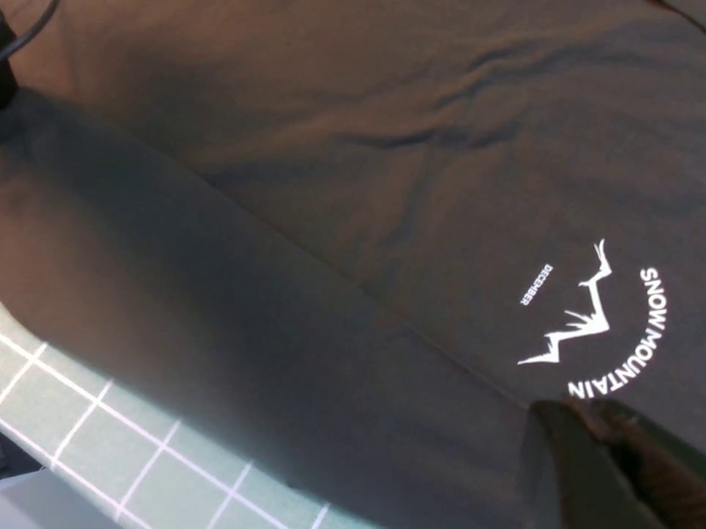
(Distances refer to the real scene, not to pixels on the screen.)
A straight line from pixel (274, 227) to pixel (62, 229) would be 139 mm long.
Measured in 3D, the distance from pixel (702, 51) to pixel (451, 192) is 191 mm.
Going straight from pixel (87, 323) to pixel (358, 222) covers 180 mm.
The depth of pixel (274, 227) is 423 mm.
